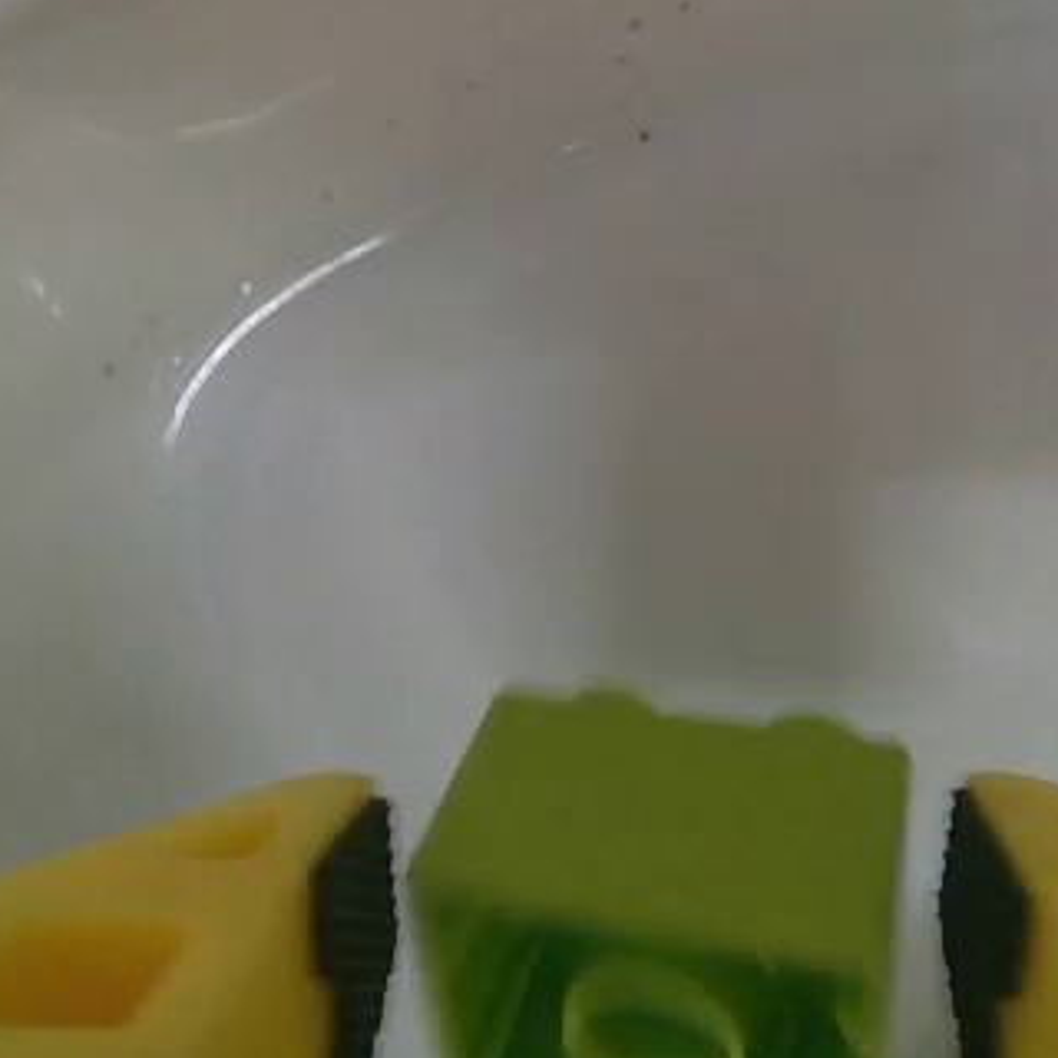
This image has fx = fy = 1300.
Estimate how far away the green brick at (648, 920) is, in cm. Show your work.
True size ≈ 3.4 cm
Endpoints: (421, 920), (894, 920)
Size in the image = 894 − 421 = 473 px
Depth = focal length × true size ÷ size in the image = 1300 × 3.4 ÷ 473 = 9.3 cm
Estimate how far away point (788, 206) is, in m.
0.111
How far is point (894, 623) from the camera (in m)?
0.119
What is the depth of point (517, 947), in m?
0.095
